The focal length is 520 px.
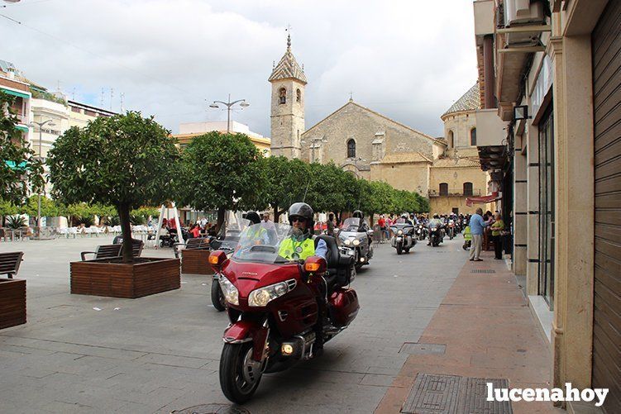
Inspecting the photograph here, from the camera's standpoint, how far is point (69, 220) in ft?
154

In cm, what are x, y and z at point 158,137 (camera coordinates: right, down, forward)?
(-300, -137, 1026)

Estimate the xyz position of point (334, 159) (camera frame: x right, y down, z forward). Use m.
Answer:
(3.19, -6.37, 69.06)

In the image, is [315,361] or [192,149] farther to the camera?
[192,149]

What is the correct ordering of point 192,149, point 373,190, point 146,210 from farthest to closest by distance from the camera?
point 146,210, point 373,190, point 192,149

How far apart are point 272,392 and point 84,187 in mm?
6537

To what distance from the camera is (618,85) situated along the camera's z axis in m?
3.50

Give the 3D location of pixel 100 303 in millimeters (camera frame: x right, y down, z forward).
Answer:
(-3681, 1696, 9109)

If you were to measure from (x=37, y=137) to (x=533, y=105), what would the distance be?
57.0 metres

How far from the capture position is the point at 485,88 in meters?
16.7

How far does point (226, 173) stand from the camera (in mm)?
15500

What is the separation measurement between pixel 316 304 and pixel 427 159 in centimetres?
6207

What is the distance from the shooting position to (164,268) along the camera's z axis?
410 inches

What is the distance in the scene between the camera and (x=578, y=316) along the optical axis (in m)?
4.20

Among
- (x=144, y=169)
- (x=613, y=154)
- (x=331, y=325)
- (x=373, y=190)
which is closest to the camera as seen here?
(x=613, y=154)

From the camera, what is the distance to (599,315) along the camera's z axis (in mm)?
3984

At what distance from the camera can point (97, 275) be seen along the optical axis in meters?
9.85

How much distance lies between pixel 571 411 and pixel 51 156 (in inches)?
377

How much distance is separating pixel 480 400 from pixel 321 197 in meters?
27.2

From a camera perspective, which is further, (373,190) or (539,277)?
(373,190)

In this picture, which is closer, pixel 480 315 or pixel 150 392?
pixel 150 392

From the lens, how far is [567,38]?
14.0ft

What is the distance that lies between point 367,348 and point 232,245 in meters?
2.81
